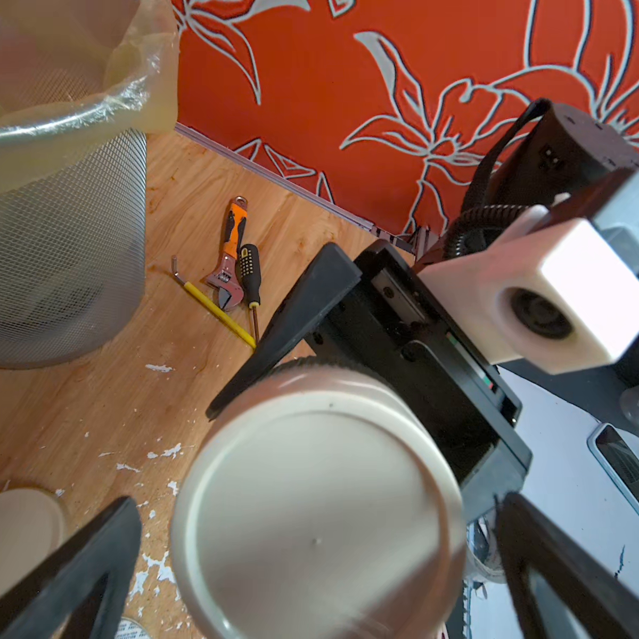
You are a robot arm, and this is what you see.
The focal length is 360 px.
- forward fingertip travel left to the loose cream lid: 115 millimeters
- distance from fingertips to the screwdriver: 427 millimeters
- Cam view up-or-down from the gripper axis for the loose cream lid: down
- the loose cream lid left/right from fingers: left 255 millimeters
